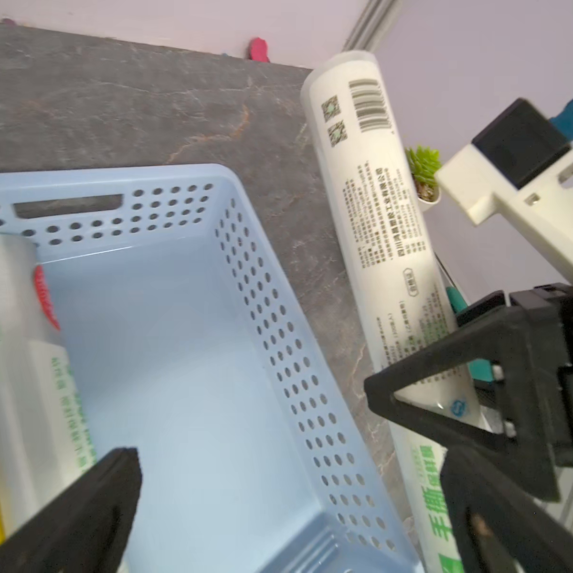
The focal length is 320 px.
**Question:** Should the camera pan left to bring the roll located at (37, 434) to the centre of the shot?
A. yes B. no
**Answer:** A

**Question:** Seen through the front of a slide of this image, which side holds the roll, left or right?
A. right B. left
**Answer:** B

